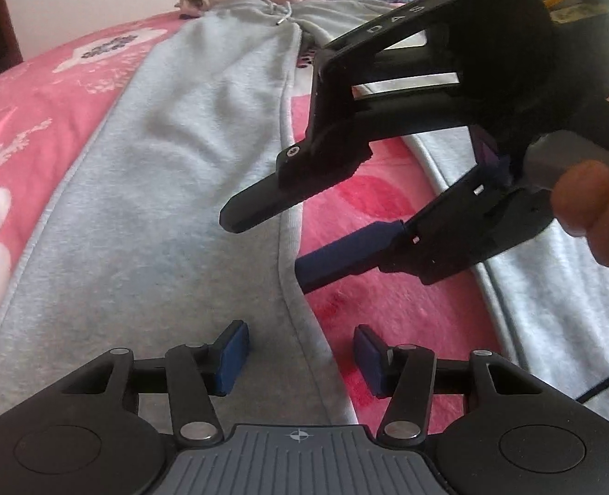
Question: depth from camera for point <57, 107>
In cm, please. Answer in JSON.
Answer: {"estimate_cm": 34.1}

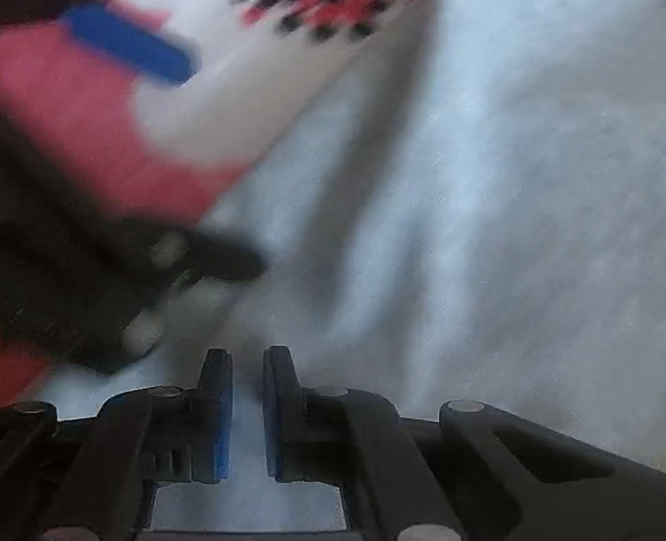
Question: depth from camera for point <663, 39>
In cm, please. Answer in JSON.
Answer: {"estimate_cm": 18.7}

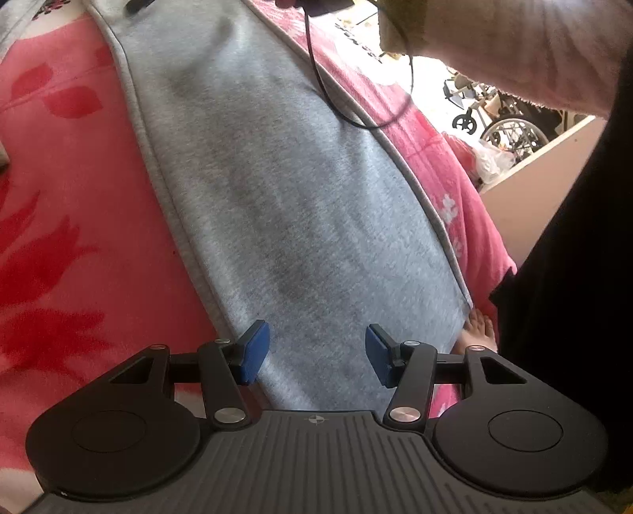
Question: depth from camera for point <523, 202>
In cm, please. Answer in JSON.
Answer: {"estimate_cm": 105.1}

